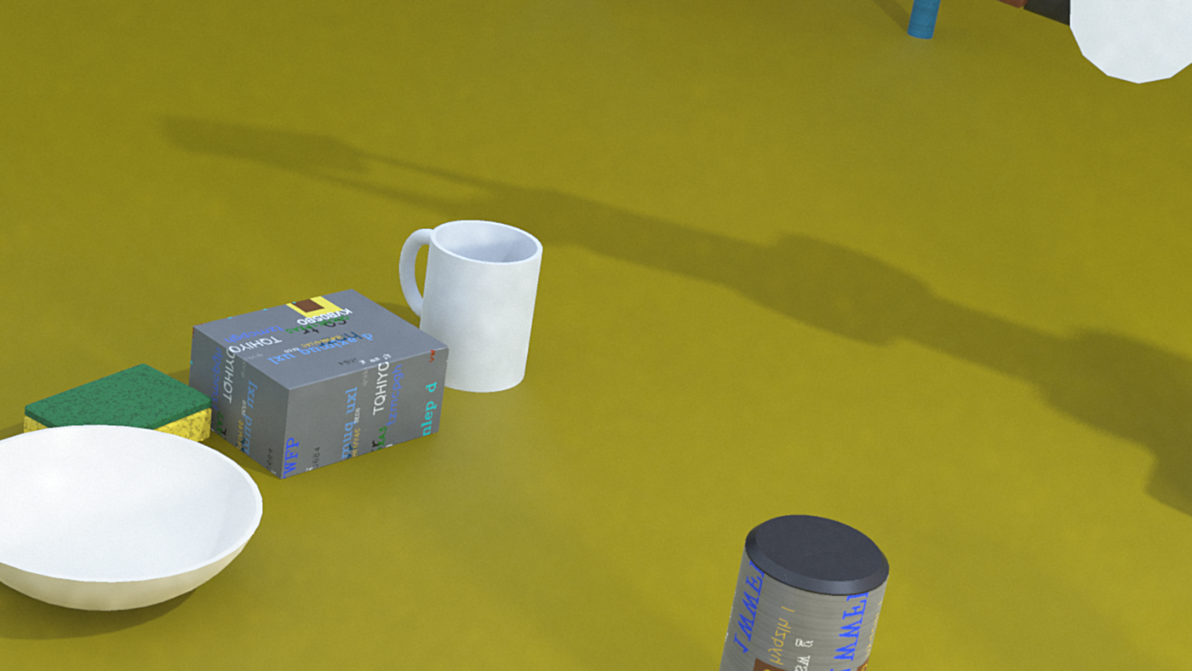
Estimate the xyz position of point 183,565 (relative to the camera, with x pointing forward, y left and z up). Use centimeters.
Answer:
(106.3, 21.2, -11.8)

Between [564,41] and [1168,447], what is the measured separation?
2.811 ft

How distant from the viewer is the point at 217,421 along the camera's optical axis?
120.1 cm

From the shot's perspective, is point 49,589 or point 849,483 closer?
point 49,589

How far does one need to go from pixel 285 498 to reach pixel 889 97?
1.039 m

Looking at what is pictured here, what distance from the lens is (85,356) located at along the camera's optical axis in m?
1.271

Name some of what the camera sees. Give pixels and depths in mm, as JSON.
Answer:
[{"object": "bowl", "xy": [118, 515], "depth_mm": 1095}, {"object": "box", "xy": [318, 381], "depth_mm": 1158}]

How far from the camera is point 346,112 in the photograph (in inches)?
68.90

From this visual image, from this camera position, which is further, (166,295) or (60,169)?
(60,169)

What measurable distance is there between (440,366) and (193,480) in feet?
0.603

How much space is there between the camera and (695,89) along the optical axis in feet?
6.411

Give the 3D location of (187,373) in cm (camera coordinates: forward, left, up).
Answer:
(127.0, 25.0, -2.3)

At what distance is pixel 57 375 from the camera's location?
1.243 m

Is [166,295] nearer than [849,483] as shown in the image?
No

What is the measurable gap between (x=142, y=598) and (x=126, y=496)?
0.397ft

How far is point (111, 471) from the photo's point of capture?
1.105 m

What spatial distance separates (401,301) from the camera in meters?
1.415

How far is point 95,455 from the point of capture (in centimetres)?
110.5
